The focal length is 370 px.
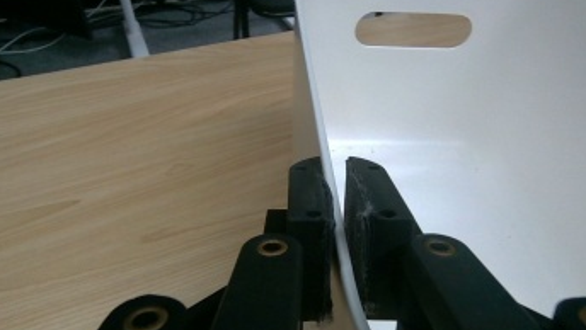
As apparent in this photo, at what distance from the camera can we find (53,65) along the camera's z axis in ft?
5.156

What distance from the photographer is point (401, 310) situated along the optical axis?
7.6 centimetres

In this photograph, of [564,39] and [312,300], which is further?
[564,39]

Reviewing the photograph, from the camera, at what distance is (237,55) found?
1.423 feet

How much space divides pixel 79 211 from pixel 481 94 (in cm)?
31.4

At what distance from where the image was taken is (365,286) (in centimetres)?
7.9

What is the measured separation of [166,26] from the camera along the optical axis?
186.2cm

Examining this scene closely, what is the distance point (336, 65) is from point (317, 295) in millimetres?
225

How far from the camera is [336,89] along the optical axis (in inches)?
11.28

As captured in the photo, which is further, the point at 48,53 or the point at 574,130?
the point at 48,53

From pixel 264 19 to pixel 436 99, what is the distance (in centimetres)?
171.1

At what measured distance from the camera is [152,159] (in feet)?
0.994

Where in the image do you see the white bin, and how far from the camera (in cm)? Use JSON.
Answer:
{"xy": [537, 145], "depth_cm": 25.8}

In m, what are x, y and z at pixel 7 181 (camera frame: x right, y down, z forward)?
(-0.214, 0.012, 0.280)

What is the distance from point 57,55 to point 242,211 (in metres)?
1.755

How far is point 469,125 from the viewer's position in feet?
0.994

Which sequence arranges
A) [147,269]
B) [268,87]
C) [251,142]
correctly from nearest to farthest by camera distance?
[147,269] → [251,142] → [268,87]

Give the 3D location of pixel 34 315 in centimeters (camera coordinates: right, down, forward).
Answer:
(-14.6, 8.5, 20.7)
